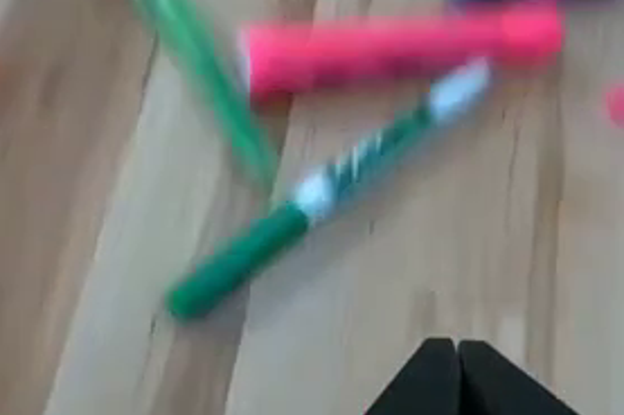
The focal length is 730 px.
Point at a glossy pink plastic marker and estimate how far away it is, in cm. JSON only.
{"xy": [300, 55], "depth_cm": 22.7}
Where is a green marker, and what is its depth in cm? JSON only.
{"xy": [321, 192], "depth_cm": 21.8}
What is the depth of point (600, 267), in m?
0.255
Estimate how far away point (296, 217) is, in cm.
21.3
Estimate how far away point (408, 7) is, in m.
0.265
